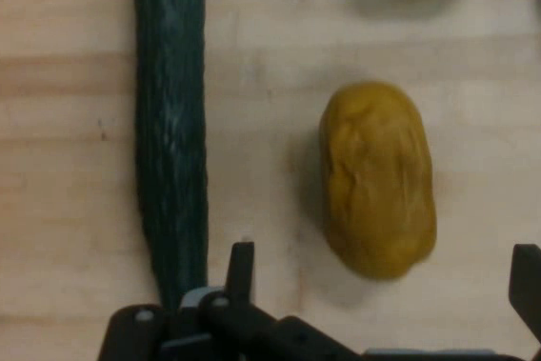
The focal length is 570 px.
If you crop this photo from the bottom edge upward, is the cucumber the last of the two to be cut away, compared with the potato?
Answer:
yes
To move the view from the cucumber over to the potato, should the frame pan right or left?
Answer:
right
If this image had been mistakenly mirrored left-to-right, on which side of the potato would the cucumber appear, right or left?
Answer:
right
